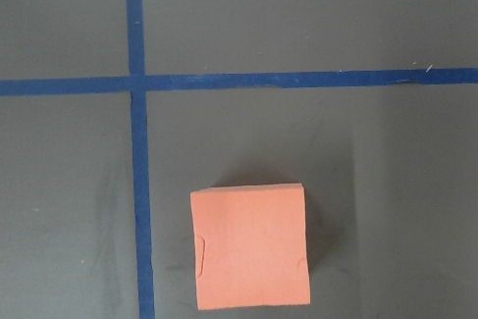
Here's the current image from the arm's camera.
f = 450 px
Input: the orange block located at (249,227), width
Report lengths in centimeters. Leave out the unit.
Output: 5.8
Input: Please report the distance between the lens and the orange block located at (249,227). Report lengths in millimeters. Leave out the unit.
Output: 237
